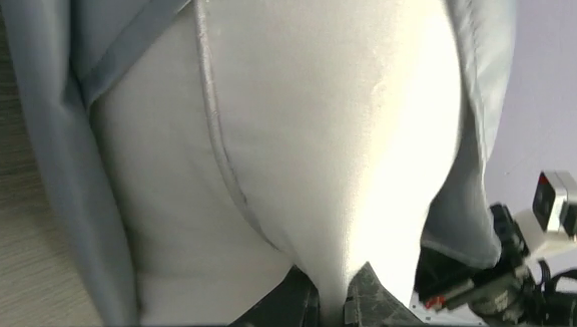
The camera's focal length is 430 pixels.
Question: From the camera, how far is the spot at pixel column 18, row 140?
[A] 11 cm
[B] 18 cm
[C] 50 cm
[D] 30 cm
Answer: D

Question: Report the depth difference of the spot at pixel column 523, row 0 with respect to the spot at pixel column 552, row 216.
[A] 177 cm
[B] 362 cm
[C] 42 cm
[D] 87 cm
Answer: C

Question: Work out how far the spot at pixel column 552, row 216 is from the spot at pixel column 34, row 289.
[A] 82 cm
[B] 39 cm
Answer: B

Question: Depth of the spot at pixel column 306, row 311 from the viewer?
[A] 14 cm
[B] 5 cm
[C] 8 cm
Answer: C

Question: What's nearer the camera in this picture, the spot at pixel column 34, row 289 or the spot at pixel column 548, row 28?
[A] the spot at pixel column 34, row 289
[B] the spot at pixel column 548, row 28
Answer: A

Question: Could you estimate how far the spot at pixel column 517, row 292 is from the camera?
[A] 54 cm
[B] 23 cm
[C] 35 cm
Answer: C

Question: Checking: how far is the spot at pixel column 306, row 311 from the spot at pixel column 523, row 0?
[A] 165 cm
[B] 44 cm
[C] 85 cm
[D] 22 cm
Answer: C

